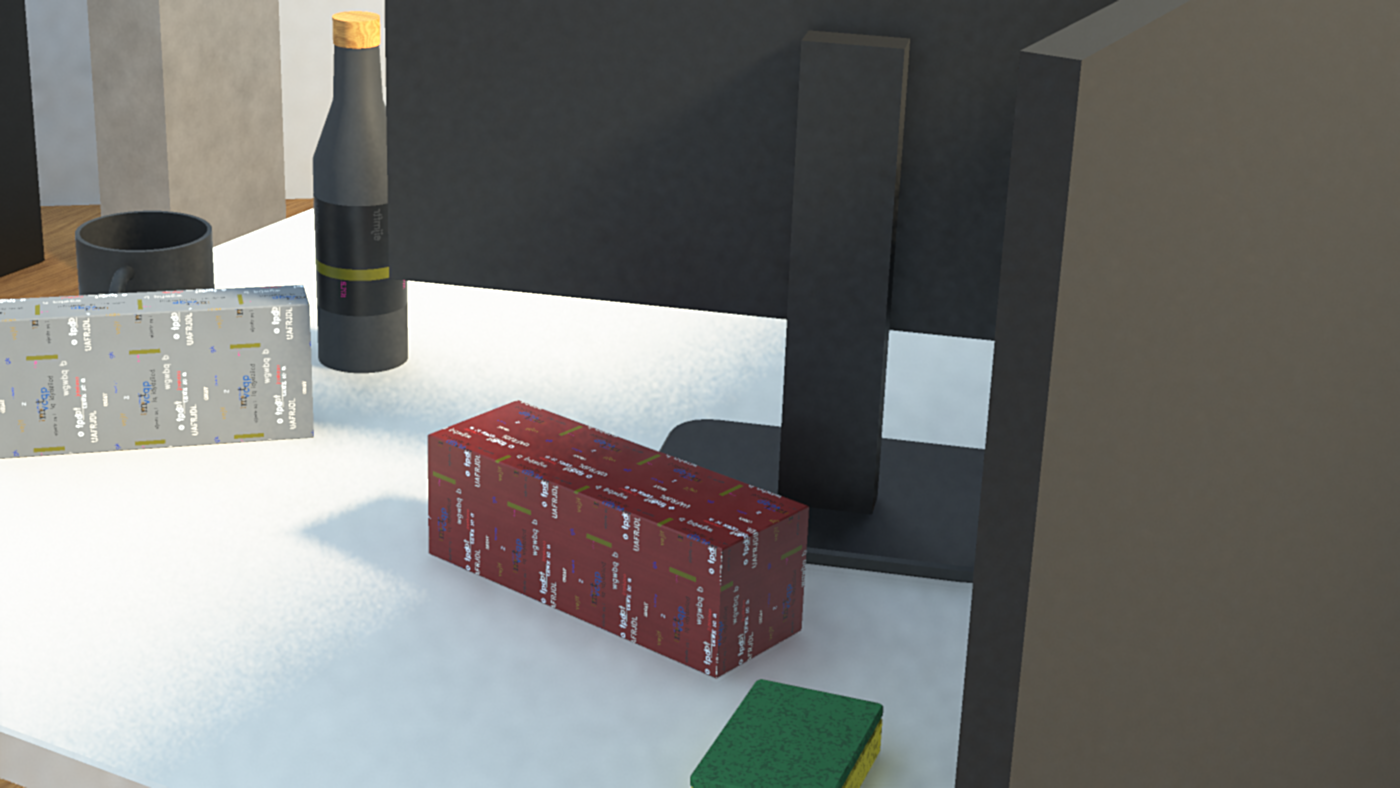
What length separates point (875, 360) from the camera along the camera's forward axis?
1.262 meters

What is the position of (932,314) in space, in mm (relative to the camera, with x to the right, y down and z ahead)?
(130, -45, 1274)

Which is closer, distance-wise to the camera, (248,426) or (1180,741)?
(1180,741)

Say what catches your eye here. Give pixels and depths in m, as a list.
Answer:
- box [618,535]: 1.150 m

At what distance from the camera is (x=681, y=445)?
4.525 ft

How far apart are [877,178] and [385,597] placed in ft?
1.132

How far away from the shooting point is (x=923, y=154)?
4.073 ft

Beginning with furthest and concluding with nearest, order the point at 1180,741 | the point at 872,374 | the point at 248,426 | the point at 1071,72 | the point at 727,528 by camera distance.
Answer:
1. the point at 248,426
2. the point at 872,374
3. the point at 727,528
4. the point at 1180,741
5. the point at 1071,72

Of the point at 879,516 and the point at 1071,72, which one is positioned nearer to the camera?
the point at 1071,72

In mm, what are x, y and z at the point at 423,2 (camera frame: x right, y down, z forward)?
(-154, -218, 1267)

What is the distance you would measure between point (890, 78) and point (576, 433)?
0.254 m

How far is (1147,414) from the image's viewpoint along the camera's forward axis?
0.844m

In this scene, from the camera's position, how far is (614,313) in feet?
5.317

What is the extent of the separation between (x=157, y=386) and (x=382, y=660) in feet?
1.003

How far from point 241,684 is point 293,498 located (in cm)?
21.7

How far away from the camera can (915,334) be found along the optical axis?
1602mm

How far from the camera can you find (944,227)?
49.38 inches

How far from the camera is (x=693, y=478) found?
1183mm
